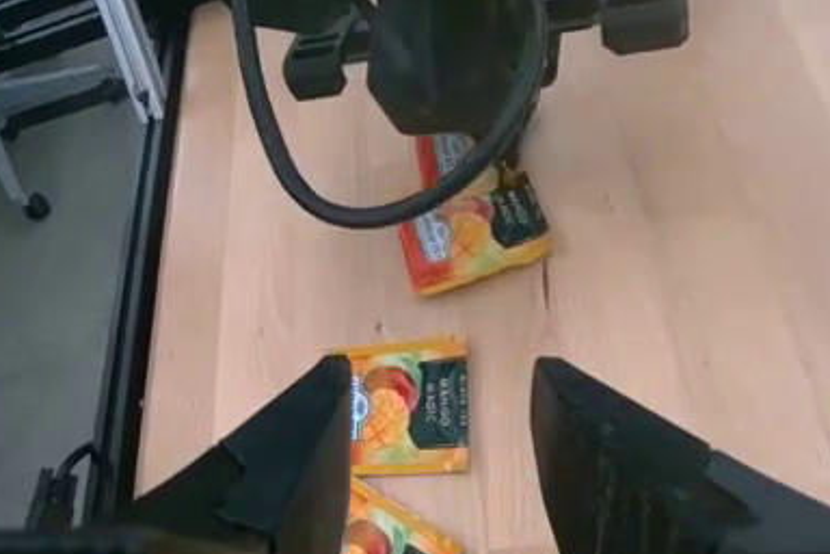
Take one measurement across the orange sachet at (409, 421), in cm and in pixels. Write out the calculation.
True size ≈ 6.4 cm
Opposite edges: (403, 343), (414, 472)
Apparent size = √((414 - 403)² + (472 - 343)²) = 129 px
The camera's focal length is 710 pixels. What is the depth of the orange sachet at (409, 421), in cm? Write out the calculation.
Distance = focal length × true size / apparent size = 710 × 6.4 / 129 = 35.2 cm
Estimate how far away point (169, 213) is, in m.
0.46
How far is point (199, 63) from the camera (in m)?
0.51
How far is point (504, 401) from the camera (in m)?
0.33
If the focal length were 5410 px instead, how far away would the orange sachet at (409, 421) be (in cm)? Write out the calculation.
Distance = focal length × true size / apparent size = 5410 × 6.4 / 129 = 268.4 cm
